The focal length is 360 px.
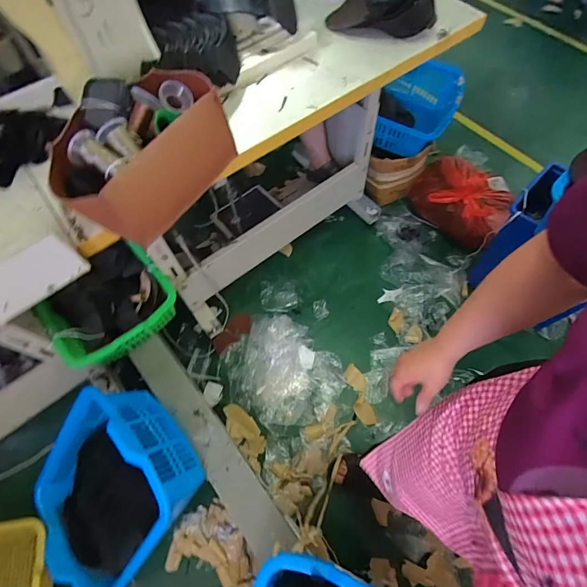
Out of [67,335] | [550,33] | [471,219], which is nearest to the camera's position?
[67,335]

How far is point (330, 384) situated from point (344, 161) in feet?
2.845

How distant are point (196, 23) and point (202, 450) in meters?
1.053

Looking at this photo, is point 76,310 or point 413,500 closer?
point 413,500

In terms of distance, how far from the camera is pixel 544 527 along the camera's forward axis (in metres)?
0.216

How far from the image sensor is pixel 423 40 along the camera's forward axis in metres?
0.898

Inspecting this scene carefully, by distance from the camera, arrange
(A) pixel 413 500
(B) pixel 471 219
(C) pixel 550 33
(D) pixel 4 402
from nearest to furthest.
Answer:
1. (A) pixel 413 500
2. (D) pixel 4 402
3. (B) pixel 471 219
4. (C) pixel 550 33

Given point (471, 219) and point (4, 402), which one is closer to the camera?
point (4, 402)

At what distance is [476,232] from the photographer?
141.4cm

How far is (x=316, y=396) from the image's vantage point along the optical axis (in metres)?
1.240

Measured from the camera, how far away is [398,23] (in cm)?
87.5

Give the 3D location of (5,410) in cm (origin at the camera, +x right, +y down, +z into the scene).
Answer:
(-90.1, 36.5, 113.7)

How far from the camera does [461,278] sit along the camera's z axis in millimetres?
1352

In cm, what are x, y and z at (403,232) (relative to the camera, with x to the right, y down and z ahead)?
(46.2, -25.6, 149.9)

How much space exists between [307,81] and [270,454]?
1086mm

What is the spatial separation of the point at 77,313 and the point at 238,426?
60.4cm

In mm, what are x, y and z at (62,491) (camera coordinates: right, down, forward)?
(-652, 561, 1024)

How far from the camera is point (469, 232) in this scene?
1440 millimetres

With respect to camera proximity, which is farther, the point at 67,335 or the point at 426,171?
the point at 426,171

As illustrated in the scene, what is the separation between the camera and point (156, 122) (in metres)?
0.691

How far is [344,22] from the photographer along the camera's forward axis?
3.094 feet

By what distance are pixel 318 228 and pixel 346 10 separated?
743 mm

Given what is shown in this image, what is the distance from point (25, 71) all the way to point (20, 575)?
6.574 ft
